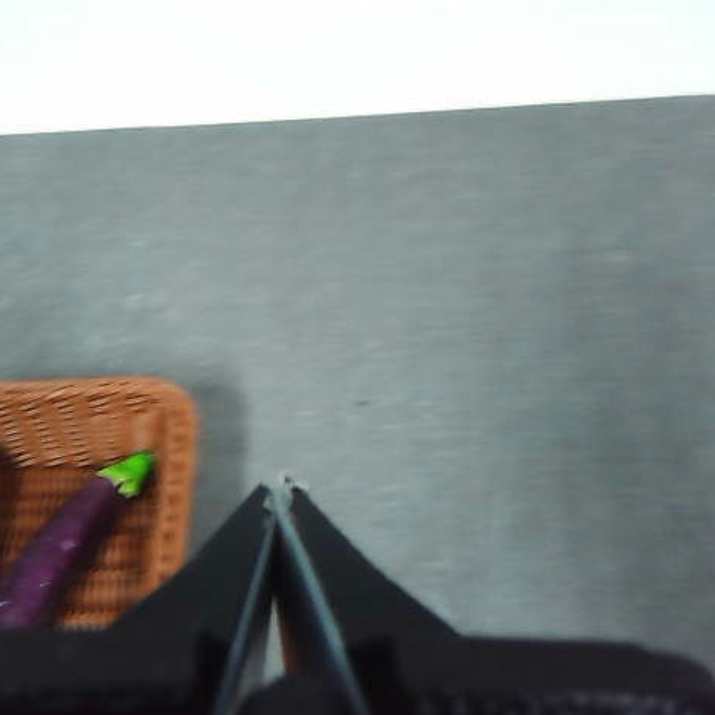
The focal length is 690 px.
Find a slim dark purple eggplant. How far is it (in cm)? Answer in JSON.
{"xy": [25, 597], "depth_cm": 35.1}
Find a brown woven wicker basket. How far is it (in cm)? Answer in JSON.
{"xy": [52, 430], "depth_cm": 41.2}
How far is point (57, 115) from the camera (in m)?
0.589
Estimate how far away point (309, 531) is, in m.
0.106
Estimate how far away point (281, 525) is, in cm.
11.0
